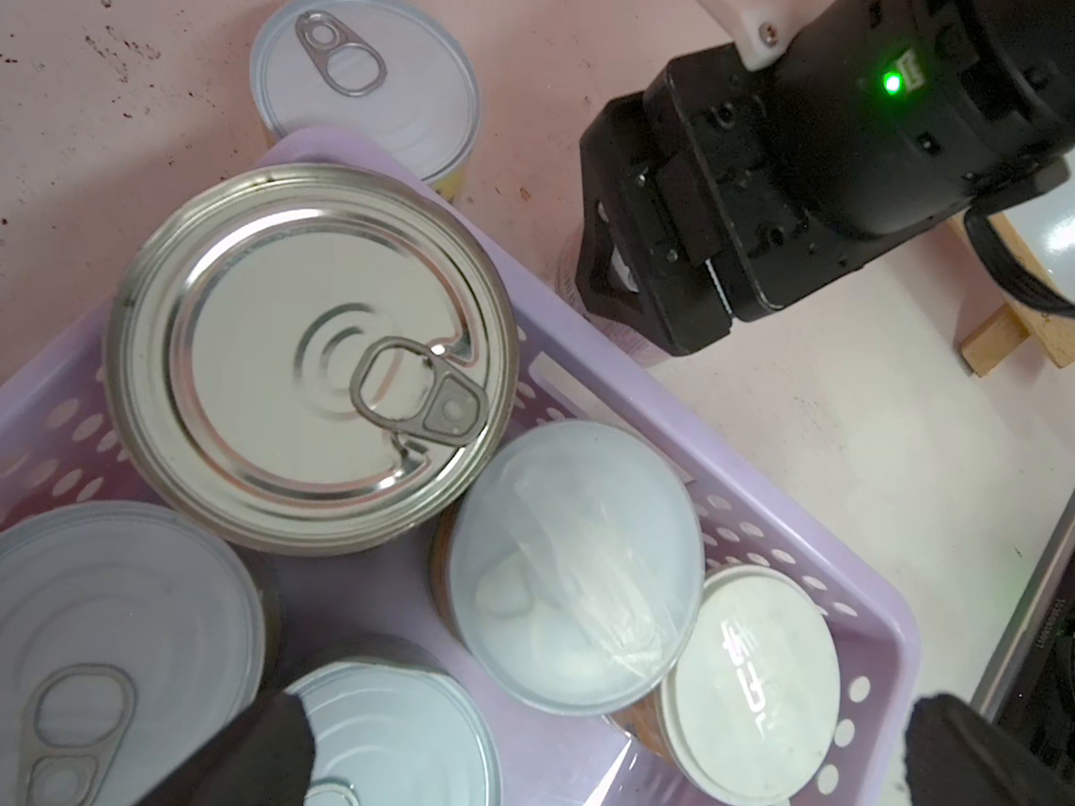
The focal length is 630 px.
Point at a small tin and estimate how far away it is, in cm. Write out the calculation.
Pixel: (311, 329)
Endpoints: (269, 551), (353, 169)
Apparent size = sqrt((353 - 269)^2 + (551 - 169)^2) = 391 px
Actual size: about 8.4 cm
Depth = focal length * actual size / apparent size = 630 * 8.4 / 391 = 13.5 cm
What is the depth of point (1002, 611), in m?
0.34
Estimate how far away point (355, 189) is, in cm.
15.3
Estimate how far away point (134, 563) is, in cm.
16.0
